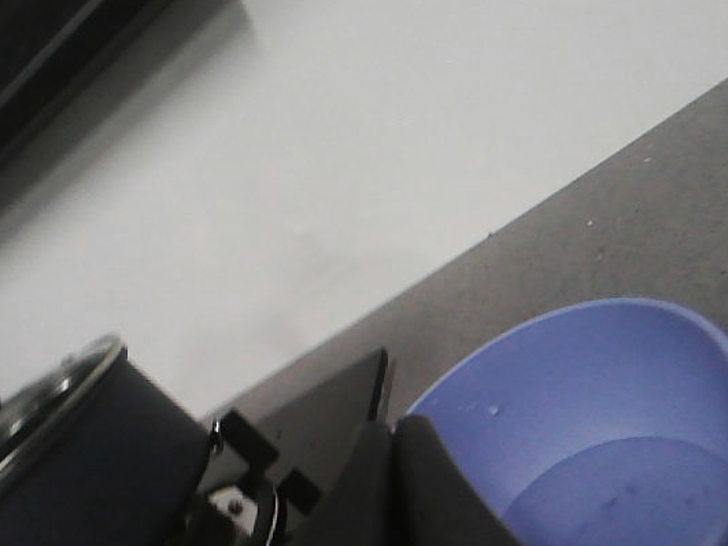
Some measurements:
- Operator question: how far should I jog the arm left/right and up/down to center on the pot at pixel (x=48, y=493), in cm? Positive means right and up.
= [-16.6, -13.7]
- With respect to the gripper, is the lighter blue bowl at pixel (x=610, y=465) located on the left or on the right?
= right
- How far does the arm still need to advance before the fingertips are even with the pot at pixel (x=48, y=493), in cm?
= 17.5
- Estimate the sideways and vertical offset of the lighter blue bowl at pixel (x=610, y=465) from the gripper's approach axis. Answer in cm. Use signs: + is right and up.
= [8.6, -9.0]
